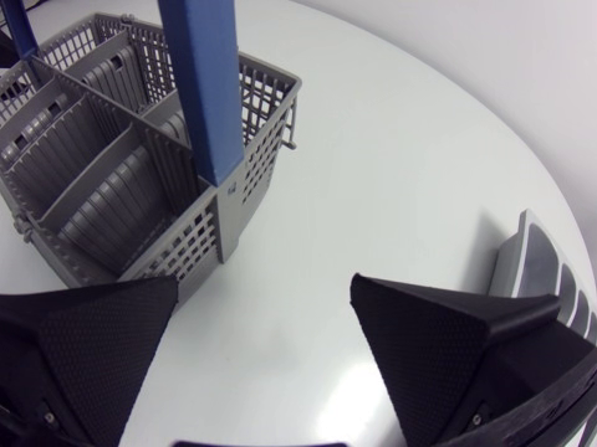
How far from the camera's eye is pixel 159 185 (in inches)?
6.99

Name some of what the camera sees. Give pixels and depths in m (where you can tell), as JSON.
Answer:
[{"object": "basket", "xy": [129, 174], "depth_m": 0.150}, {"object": "organizer", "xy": [534, 260]}]

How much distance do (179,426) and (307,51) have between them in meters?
0.460

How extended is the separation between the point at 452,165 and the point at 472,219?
7.4 cm

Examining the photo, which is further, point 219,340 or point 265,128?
point 219,340

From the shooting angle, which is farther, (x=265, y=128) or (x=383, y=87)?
(x=383, y=87)

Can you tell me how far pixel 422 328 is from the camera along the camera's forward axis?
64 mm

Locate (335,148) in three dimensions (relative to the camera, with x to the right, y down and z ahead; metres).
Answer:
(0.039, -0.077, 0.285)

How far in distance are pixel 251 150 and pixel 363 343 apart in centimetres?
17.0

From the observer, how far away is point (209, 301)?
0.200 meters

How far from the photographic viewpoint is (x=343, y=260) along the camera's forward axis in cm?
23.6

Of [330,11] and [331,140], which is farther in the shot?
[330,11]

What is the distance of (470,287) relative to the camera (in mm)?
252

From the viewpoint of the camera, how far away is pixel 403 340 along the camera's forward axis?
7.2cm

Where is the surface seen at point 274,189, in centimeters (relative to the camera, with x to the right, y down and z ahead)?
(-2.1, -3.0, 25.0)

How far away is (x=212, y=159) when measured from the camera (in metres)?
0.107

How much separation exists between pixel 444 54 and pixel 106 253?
0.580 meters

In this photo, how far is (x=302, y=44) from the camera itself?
36.4 centimetres
